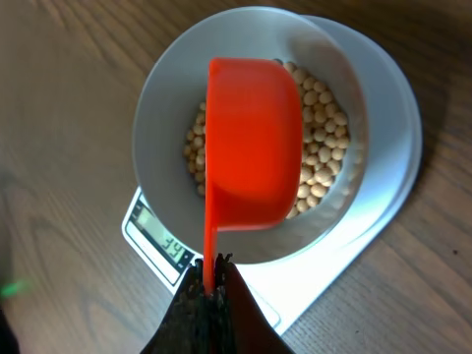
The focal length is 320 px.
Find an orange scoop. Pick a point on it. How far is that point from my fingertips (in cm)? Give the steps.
Where the fingertips would meet: at (201, 292), depth: about 9.5 cm
Orange scoop: at (252, 109), depth: about 9.2 cm
Forward = object depth - fingertip depth = 9.2 - 9.5 = -0.3 cm
Right of the fingertips: about 1.5 cm
Down from the fingertips: about -5.4 cm
Distance = sqrt(forward^2 + right^2 + down^2) = sqrt((-0.3)^2 + 1.5^2 + (-5.4)^2) = 5.6 cm
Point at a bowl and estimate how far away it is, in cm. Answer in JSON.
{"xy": [257, 30], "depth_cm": 15.2}
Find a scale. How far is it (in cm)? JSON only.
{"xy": [289, 280], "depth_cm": 19.9}
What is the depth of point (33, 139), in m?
0.375
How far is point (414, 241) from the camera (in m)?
0.183
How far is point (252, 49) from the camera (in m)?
0.168
